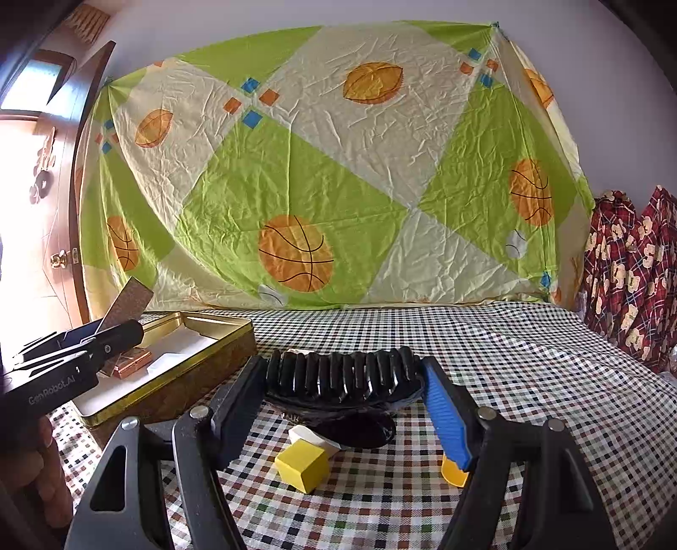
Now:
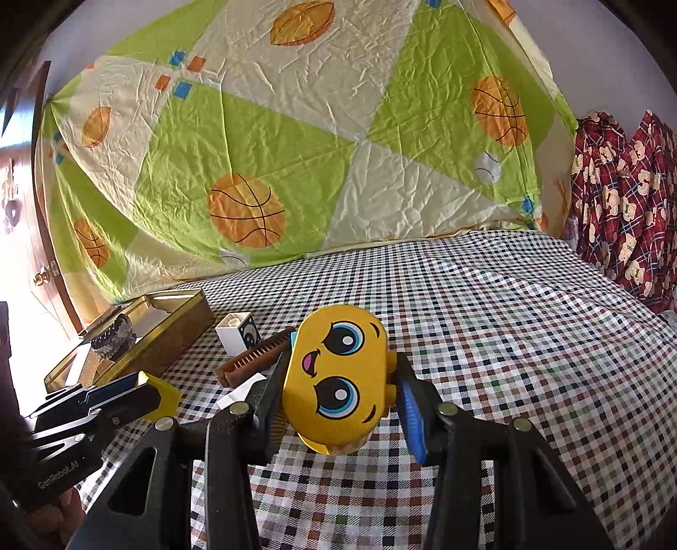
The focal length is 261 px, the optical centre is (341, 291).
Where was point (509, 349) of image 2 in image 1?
[535, 398]
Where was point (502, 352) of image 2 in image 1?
[530, 400]
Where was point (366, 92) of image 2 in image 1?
[422, 163]
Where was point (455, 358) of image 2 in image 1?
[494, 404]
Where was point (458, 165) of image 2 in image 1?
[491, 240]
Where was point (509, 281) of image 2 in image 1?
[530, 346]
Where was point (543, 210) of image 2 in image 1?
[558, 285]
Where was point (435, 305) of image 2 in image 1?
[471, 362]
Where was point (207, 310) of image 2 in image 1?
[253, 342]
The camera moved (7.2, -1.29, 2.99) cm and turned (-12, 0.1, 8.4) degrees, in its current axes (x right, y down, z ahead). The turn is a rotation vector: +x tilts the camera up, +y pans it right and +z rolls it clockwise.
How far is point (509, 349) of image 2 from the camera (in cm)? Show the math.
In image 1: (535, 398)
Lens distortion: too large to triangulate
Estimated depth ≈ 19.5 cm
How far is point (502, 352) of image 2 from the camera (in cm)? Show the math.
In image 1: (530, 400)
Lens distortion: too large to triangulate
Estimated depth ≈ 19.4 cm
